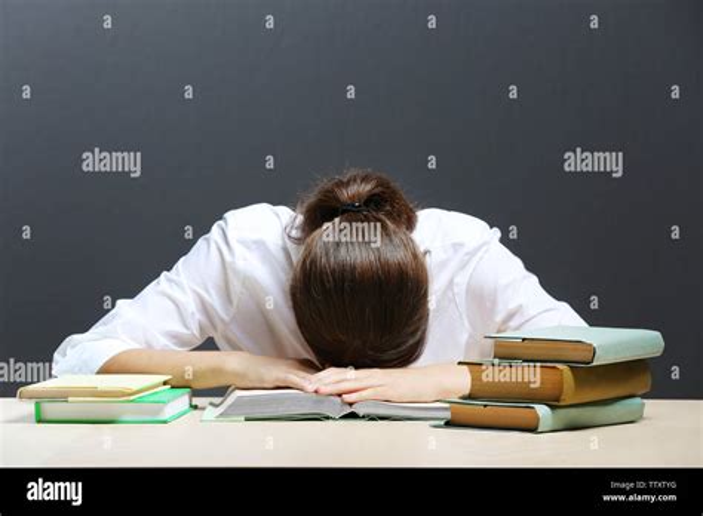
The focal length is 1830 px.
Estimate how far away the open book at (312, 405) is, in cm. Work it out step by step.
Opposite edges: (210, 404), (449, 404)
Real size ≈ 28.1 cm
Apparent size = 449 - 210 = 239 px
Distance from the camera = focal length · real size / apparent size = 1830 · 28.1 / 239 = 215.2 cm
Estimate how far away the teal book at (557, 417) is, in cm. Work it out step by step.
Opposite edges: (448, 418), (643, 413)
Real size ≈ 21.8 cm
Apparent size = √((643 - 448)² + (418 - 413)²) = 195 px
Distance from the camera = focal length · real size / apparent size = 1830 · 21.8 / 195 = 204.6 cm
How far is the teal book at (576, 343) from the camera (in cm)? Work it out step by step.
Opposite edges: (487, 338), (664, 347)
Real size ≈ 20.1 cm
Apparent size = √((664 - 487)² + (347 - 338)²) = 177 px
Distance from the camera = focal length · real size / apparent size = 1830 · 20.1 / 177 = 207.8 cm
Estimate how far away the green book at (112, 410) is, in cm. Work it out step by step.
Opposite edges: (34, 418), (191, 403)
Real size ≈ 18.3 cm
Apparent size = √((191 - 34)² + (418 - 403)²) = 158 px
Distance from the camera = focal length · real size / apparent size = 1830 · 18.3 / 158 = 212.0 cm
